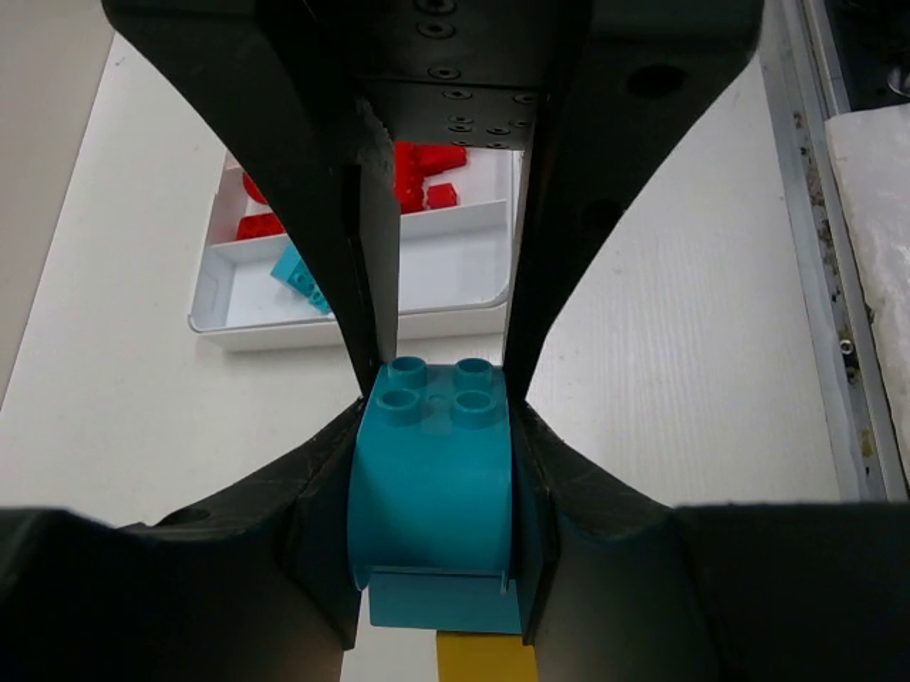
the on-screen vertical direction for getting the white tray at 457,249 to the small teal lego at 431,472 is down
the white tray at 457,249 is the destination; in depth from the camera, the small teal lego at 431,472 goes farther
